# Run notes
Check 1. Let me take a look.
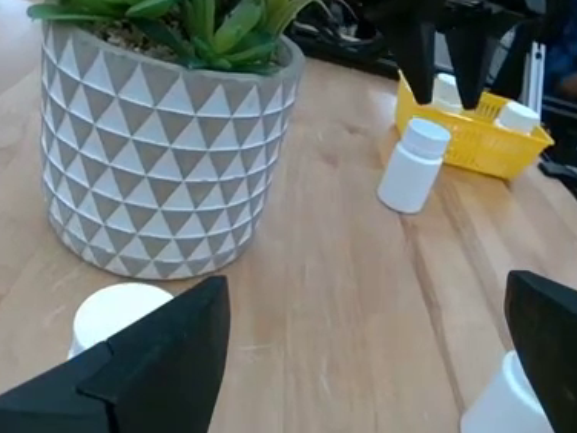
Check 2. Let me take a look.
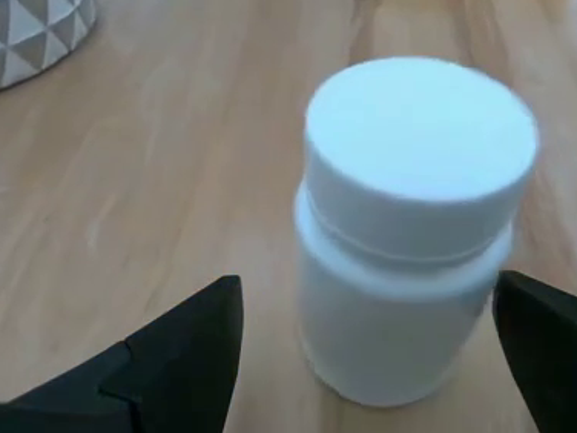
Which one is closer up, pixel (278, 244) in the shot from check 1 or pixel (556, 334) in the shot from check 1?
Pixel (556, 334) in the shot from check 1.

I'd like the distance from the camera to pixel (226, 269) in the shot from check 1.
30.0 centimetres.

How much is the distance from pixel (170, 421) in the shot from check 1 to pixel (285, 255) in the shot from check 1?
24.6 centimetres.

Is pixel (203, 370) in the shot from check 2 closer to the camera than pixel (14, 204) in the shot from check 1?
Yep.

